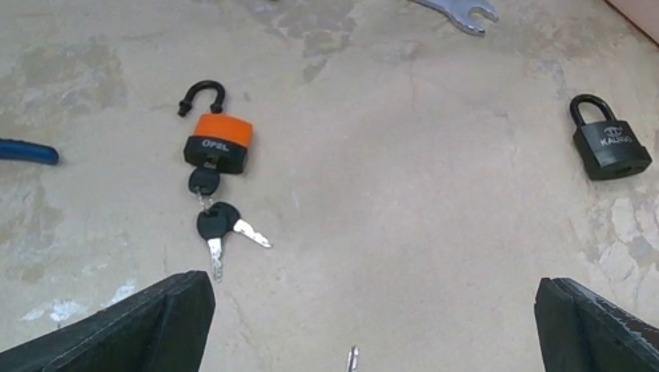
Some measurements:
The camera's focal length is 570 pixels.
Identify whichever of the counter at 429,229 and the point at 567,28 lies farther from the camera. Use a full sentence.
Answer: Between the point at 567,28 and the counter at 429,229, the one that lies farther from the camera is the point at 567,28.
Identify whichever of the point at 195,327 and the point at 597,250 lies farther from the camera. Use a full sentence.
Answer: Between the point at 597,250 and the point at 195,327, the one that lies farther from the camera is the point at 597,250.
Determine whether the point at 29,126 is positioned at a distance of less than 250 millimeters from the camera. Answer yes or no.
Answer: no
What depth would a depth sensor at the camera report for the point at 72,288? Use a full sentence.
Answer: The distance between the lens and the point at 72,288 is 415 millimeters.
